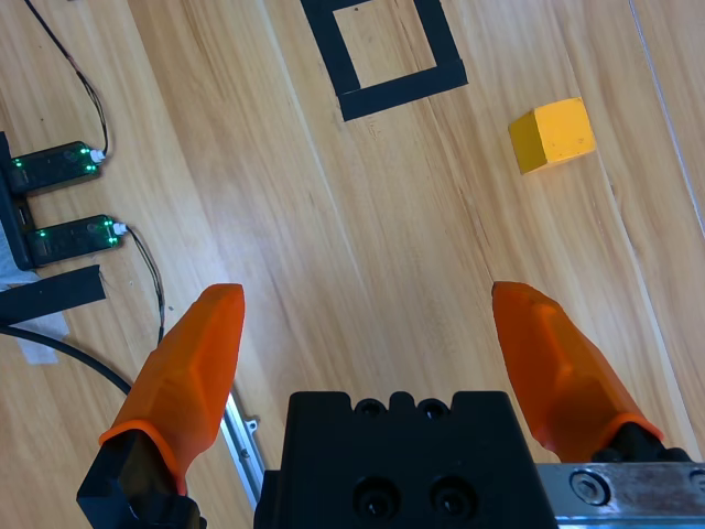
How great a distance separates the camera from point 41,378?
0.978ft

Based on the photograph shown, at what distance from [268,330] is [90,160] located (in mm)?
169

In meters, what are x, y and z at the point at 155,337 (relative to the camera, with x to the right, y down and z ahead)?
(-0.140, 0.046, 0.307)

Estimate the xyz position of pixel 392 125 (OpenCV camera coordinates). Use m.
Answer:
(0.031, -0.113, 0.327)

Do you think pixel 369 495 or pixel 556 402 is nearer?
pixel 369 495

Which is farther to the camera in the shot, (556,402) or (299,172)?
(299,172)

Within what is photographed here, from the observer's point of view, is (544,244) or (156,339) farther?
(544,244)

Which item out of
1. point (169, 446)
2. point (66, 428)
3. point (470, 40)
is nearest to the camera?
point (169, 446)

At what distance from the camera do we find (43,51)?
29.8 centimetres

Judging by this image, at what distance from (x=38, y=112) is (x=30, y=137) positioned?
0.70 inches

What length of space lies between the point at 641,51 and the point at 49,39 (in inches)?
17.82

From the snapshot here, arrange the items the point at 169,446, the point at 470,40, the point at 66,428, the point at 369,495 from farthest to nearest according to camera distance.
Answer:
the point at 470,40
the point at 66,428
the point at 169,446
the point at 369,495

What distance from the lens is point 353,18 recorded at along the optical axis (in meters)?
0.323

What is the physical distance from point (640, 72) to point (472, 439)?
401 mm

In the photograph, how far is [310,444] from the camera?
0.072m

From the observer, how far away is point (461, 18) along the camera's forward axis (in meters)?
0.333

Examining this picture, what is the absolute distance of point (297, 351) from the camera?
1.049 feet

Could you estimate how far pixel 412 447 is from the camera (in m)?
0.072

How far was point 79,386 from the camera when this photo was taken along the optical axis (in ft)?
0.987

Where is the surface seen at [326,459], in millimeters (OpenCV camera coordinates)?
(-4, 30, 70)

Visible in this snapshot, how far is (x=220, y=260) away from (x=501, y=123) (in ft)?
0.786

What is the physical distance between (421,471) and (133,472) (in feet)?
0.169

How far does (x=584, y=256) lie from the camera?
345 mm
